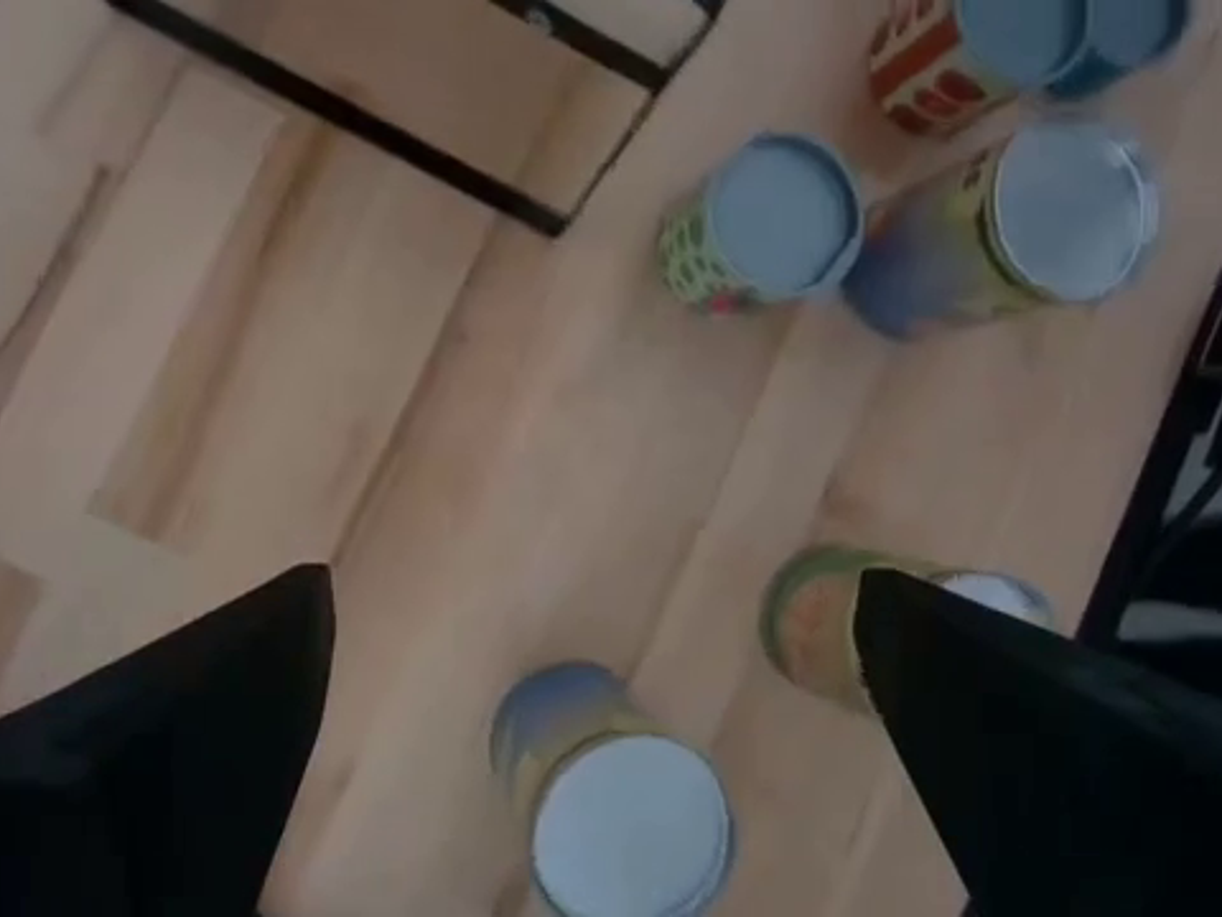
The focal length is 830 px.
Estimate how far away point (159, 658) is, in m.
0.074
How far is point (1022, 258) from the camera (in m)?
0.282
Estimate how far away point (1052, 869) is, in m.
0.074
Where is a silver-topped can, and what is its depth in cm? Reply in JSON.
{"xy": [1014, 238], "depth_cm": 28.1}
